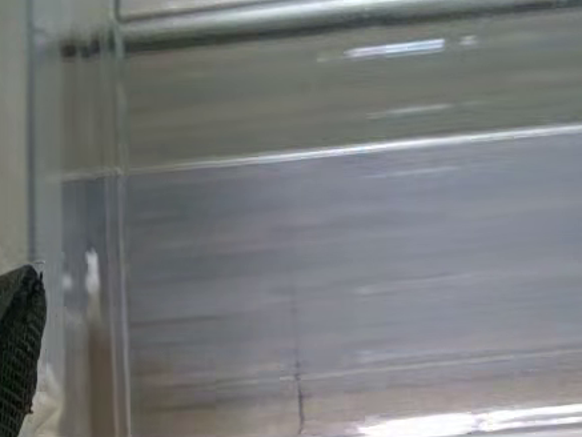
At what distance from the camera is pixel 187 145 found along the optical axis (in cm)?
40.1

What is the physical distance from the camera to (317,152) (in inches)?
15.63

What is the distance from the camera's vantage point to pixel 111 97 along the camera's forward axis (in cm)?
41.1

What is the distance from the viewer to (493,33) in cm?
41.2

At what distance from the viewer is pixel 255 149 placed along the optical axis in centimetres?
39.9

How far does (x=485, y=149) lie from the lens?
1.315 feet

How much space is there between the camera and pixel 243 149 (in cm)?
40.0

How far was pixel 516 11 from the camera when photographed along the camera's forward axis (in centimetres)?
41.2
